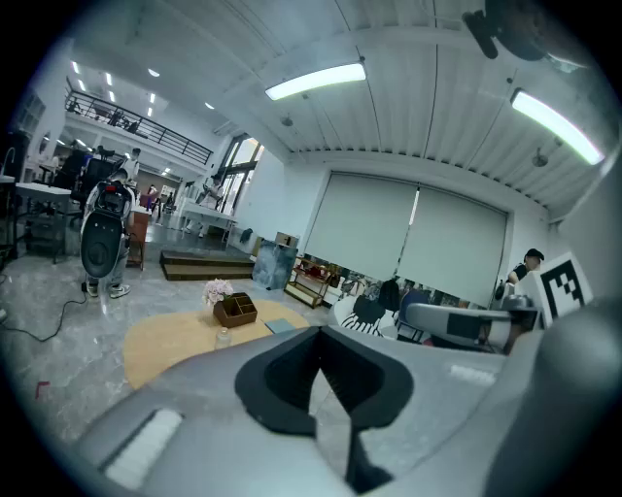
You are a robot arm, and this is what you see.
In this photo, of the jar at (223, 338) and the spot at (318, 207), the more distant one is the spot at (318, 207).
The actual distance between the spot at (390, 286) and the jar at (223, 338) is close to 2.2 m.
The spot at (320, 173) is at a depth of 2.7 m.
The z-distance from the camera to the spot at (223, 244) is 3.1 m.
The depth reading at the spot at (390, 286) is 2.1 m.
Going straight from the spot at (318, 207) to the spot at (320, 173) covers 0.7 m.
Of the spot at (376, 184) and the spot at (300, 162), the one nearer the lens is the spot at (376, 184).
